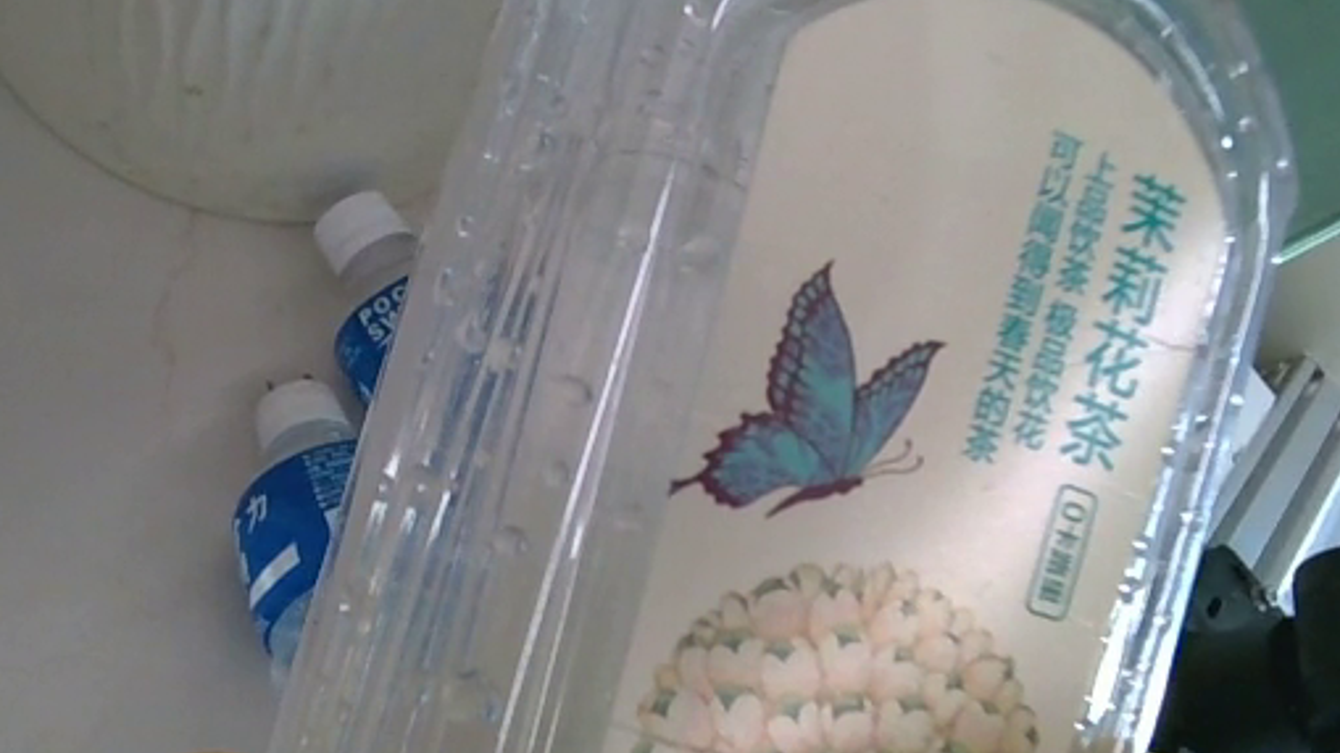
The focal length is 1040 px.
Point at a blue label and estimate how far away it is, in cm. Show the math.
Pixel: (290, 509)
Edge pixels: (252, 616), (311, 449)
Size in the image = √((311 − 252)² + (616 − 449)²) = 177 px
Actual size ≈ 5.2 cm
Distance from the camera = focal length × actual size / size in the image = 1040 × 5.2 / 177 = 30.6 cm
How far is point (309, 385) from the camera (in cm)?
35.8
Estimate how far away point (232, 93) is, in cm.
32.8
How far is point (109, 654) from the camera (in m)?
0.322
